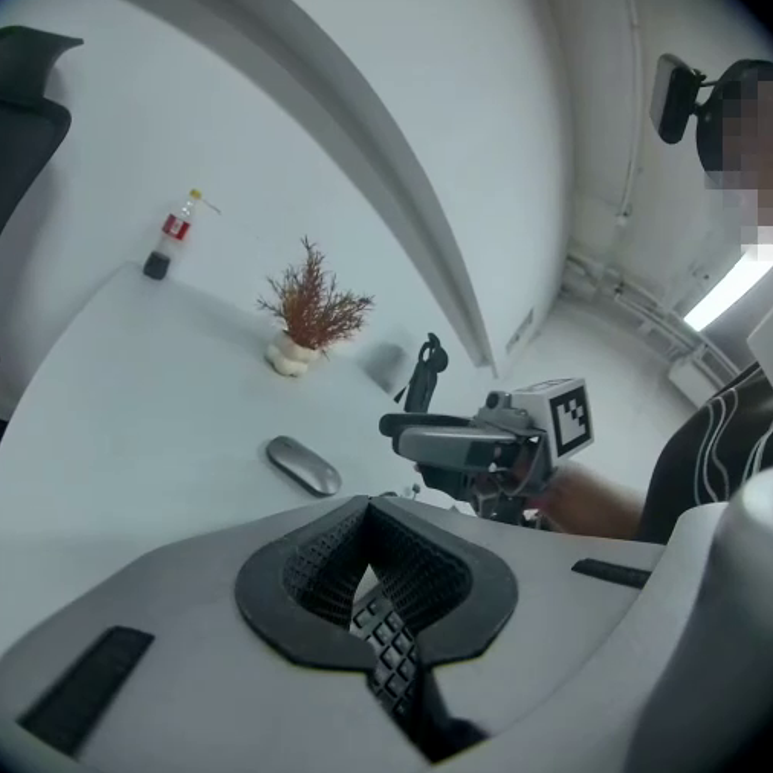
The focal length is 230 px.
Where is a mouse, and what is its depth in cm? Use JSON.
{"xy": [301, 463], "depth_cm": 27.1}
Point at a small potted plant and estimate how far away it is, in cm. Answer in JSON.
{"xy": [315, 313], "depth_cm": 45.8}
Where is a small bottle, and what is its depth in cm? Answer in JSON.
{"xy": [176, 228], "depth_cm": 39.1}
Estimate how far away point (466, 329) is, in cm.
169.5
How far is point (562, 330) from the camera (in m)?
2.470
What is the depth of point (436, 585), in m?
0.057
